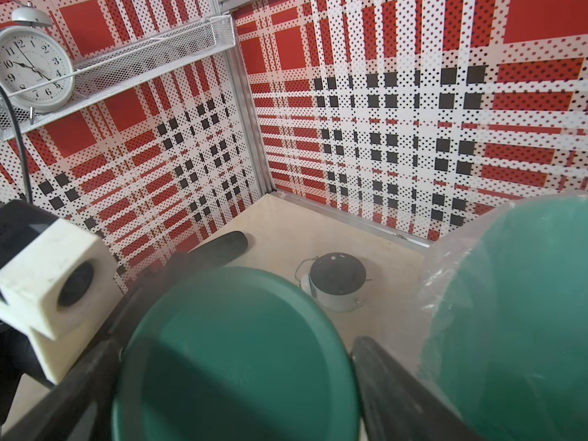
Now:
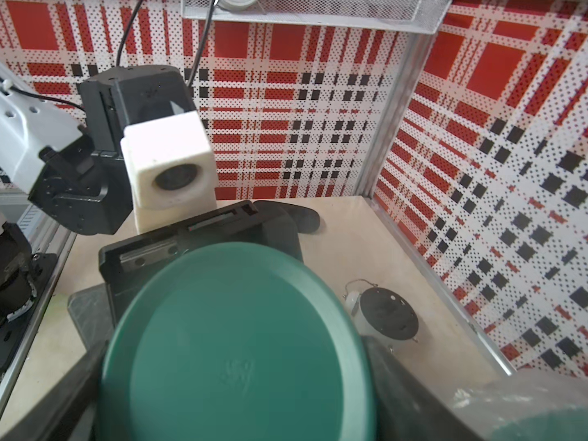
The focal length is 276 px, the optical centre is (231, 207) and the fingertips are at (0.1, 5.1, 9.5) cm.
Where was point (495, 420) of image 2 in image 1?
[435, 303]
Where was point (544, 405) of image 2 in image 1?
[451, 267]
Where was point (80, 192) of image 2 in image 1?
out of view
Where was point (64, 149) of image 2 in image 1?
out of view
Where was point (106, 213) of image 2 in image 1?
out of view
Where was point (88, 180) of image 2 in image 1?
out of view
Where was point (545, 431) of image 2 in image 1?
[466, 286]
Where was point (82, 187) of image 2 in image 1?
out of view
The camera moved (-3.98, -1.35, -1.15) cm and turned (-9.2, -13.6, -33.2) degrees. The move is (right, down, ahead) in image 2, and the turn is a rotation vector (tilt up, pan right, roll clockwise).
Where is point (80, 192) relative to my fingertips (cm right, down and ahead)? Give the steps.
In image 1: out of view, so can't triangulate
Depth ~ 23.7 cm
Right of the camera ~ -13.1 cm
Down from the camera ~ -1.2 cm
Offset = (right, down, depth) - fingertips = (-13.1, -1.2, 23.7) - (0.1, 5.1, 9.5) = (-13.2, -6.3, 14.2) cm
If I closed now, would that point be between the fingertips? no
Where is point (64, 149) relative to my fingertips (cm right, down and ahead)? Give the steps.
In image 1: out of view, so can't triangulate
Depth ~ 23.7 cm
Right of the camera ~ -14.4 cm
Down from the camera ~ -4.7 cm
Offset = (right, down, depth) - fingertips = (-14.4, -4.7, 23.7) - (0.1, 5.1, 9.5) = (-14.5, -9.8, 14.2) cm
If I closed now, would that point be between the fingertips? no
